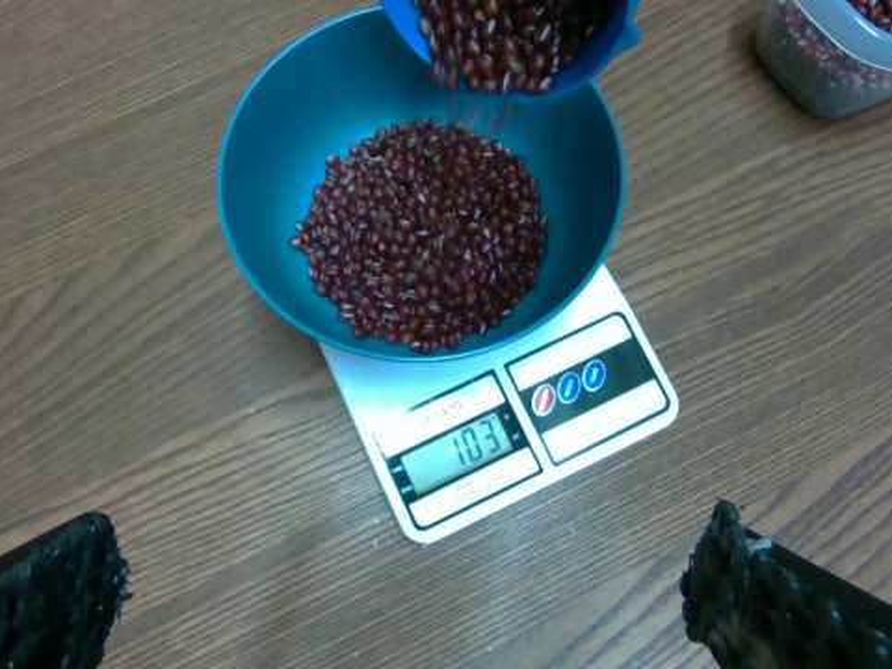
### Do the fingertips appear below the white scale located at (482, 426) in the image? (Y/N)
Y.

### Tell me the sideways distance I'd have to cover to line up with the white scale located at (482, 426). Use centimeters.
3.3 cm right.

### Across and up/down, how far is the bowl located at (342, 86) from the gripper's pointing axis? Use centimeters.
3.6 cm left, 5.2 cm up.

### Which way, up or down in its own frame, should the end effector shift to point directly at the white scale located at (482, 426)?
Down.

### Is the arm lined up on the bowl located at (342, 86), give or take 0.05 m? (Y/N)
N.

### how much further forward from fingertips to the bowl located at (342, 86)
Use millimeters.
247 mm.

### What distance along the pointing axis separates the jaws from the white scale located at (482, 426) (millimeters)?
177 mm.

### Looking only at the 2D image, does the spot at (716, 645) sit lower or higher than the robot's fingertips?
Lower.

